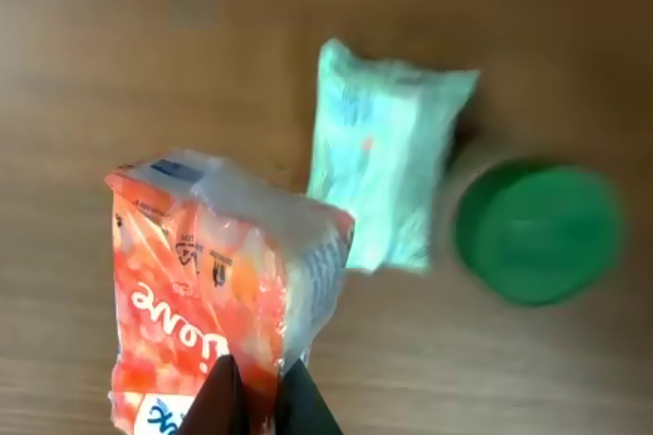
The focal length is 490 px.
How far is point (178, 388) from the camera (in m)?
0.115
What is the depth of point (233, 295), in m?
0.089
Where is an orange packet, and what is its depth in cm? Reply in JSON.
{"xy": [206, 306], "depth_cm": 9.9}
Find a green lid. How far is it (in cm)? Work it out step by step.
Position in the image: (534, 230)
Opposite edges: (540, 160), (540, 304)
Apparent size = 304 - 160 = 144 px
Physical size ≈ 6.6 cm
Depth = focal length * physical size / apparent size = 490 * 6.6 / 144 = 22.5 cm
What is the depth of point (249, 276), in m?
0.086
